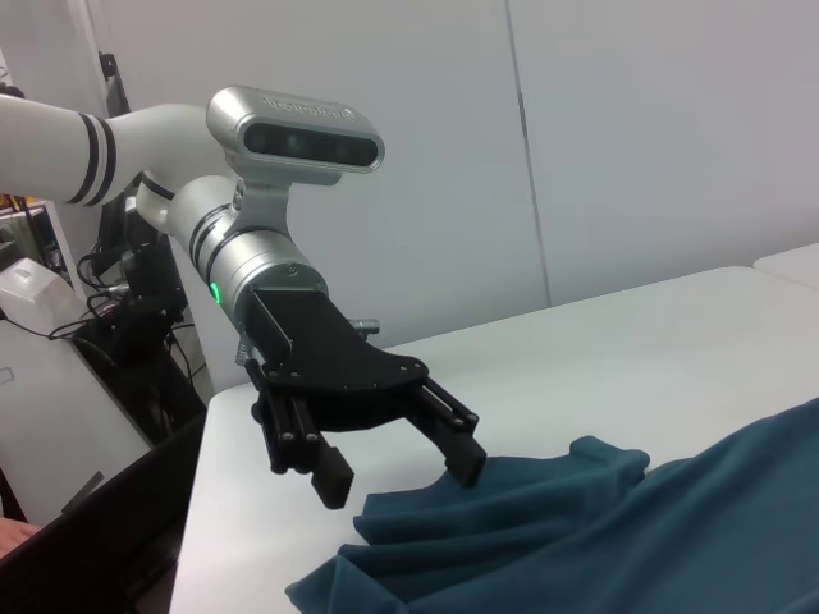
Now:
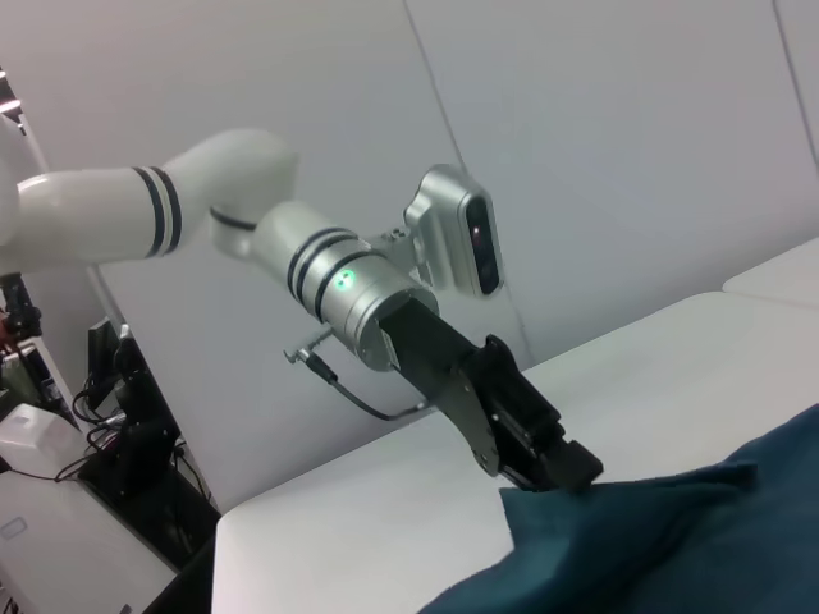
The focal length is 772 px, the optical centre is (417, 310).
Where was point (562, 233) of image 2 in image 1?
[603, 180]
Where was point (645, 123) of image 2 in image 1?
[711, 82]
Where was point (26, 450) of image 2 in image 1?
[23, 303]
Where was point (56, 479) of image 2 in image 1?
[50, 336]
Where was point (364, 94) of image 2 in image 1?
out of view
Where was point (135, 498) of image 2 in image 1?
[123, 370]
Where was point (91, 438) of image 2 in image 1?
[91, 303]
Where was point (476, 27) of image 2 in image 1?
out of view
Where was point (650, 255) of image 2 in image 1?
[687, 219]
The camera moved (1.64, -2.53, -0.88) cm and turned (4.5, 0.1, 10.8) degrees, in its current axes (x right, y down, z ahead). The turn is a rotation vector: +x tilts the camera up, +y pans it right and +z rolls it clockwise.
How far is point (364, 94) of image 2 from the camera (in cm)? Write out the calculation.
Same point in image 1: out of view, so can't triangulate
Depth ≈ 83.5 cm
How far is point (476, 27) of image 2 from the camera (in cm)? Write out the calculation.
Same point in image 1: out of view, so can't triangulate
Depth ≈ 85.0 cm
